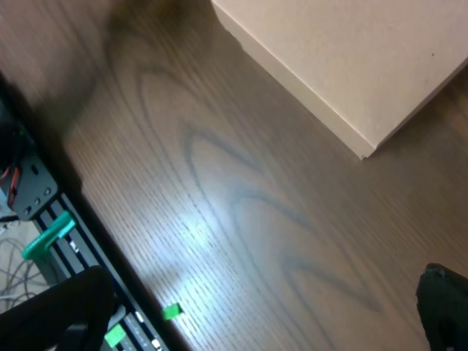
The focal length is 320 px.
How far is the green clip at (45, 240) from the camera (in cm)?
38.2
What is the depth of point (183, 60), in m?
0.396
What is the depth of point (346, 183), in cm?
34.4
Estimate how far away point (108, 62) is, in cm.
41.8
